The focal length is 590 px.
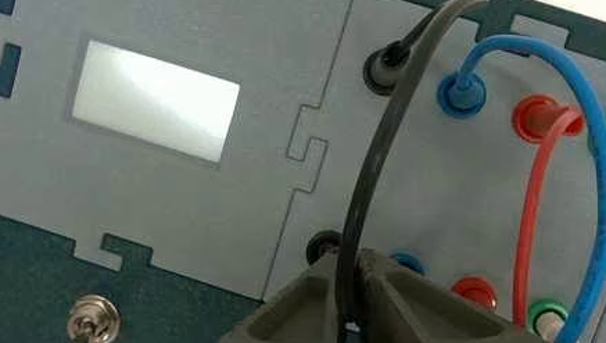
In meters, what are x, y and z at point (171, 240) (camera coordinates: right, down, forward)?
(-0.041, 0.022, 0.185)

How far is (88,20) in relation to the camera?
0.588 feet

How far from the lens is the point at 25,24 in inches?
7.14

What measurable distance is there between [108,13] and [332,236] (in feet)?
0.312

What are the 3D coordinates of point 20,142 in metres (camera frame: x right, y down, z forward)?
(-0.088, -0.009, 0.186)

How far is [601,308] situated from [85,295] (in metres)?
0.159

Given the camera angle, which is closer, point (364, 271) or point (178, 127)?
point (364, 271)

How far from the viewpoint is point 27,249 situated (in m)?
0.190

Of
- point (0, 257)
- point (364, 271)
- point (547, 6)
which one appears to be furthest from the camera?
point (0, 257)

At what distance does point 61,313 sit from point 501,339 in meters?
0.151

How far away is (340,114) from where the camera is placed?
6.87 inches

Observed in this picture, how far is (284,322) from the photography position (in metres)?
0.097

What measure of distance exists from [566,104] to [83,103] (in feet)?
0.472

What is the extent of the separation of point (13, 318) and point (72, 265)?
0.092 feet

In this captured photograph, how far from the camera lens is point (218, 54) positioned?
0.176m

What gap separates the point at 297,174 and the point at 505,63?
0.225 ft

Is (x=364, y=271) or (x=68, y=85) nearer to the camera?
(x=364, y=271)

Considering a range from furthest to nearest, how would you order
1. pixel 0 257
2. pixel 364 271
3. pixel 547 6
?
pixel 0 257 → pixel 547 6 → pixel 364 271

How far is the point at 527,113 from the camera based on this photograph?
16.6 centimetres

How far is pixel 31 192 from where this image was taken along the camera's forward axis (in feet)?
0.616

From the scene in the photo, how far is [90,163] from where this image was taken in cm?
18.5

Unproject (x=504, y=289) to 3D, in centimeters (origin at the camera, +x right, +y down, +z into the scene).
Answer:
(6.0, 3.5, 17.5)
